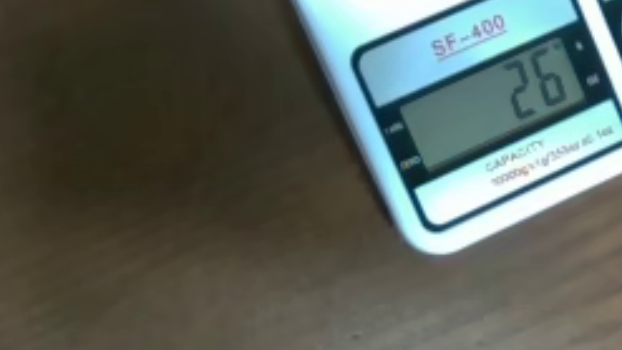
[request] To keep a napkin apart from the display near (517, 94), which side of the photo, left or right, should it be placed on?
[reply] left
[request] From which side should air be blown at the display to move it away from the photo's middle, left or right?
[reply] left
